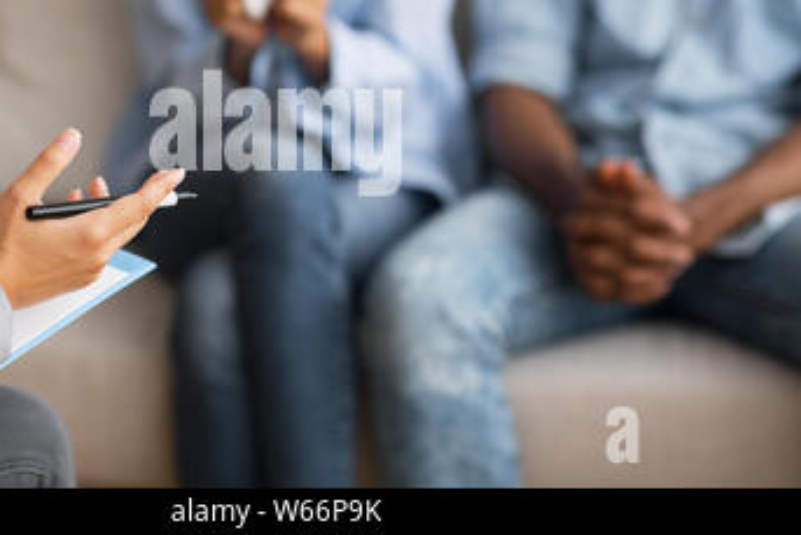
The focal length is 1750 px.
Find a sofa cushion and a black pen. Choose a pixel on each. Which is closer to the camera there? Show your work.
Sofa cushion: at (45, 24), depth ≈ 238.4 cm
Black pen: at (94, 206), depth ≈ 143.5 cm
Comparison: 143.5 < 238.4
Answer: black pen
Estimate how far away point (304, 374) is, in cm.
198.8
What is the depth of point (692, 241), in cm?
208.0
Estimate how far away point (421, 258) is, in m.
2.08
